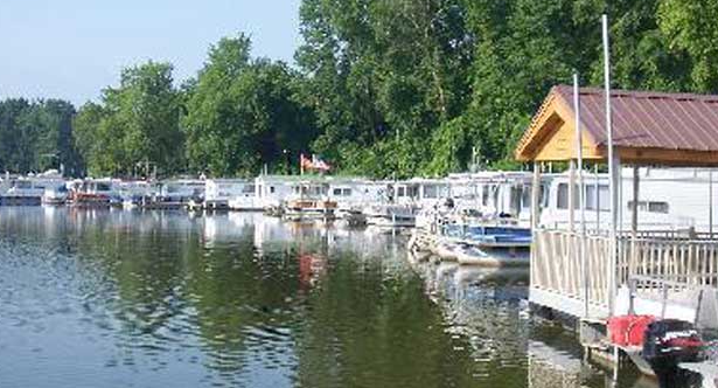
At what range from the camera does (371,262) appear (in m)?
43.9

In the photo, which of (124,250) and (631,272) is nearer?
(631,272)

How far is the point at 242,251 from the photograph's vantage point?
159 feet

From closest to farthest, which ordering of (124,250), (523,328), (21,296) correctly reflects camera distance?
(523,328), (21,296), (124,250)

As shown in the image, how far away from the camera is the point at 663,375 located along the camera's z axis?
17.0 meters

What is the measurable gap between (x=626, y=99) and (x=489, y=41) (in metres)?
58.1

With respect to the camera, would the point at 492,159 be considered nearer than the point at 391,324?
No

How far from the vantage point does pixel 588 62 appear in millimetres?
70995

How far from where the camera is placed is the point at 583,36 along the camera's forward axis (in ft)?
234

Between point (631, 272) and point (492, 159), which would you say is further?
point (492, 159)

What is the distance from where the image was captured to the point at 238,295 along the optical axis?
31048mm

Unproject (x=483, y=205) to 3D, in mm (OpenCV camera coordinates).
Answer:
(6300, 563, 54981)

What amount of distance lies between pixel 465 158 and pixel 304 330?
5667 centimetres

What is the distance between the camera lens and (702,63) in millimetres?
55774

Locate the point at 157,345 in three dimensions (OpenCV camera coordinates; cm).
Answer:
(-412, 308, 2215)

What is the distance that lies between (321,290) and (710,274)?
14932 mm

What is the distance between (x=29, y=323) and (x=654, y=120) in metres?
14.7

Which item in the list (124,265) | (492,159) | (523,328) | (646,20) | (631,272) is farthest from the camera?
(492,159)

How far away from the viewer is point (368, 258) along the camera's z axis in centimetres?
4575

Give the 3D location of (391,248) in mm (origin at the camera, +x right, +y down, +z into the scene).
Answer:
(1592, 2647, 53038)

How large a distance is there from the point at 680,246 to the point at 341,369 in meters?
7.11

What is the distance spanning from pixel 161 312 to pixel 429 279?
480 inches

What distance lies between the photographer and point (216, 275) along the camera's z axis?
36.8 meters
